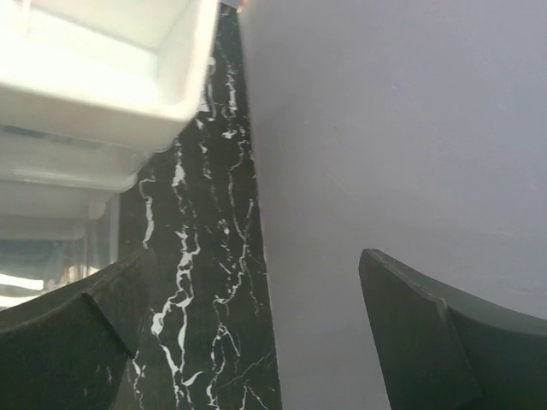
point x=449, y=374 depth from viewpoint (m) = 0.080
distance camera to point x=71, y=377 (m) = 0.082
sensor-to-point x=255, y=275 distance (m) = 0.444
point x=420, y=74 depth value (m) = 0.321
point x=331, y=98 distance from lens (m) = 0.399
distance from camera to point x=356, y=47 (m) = 0.379
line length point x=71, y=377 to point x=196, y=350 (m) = 0.308
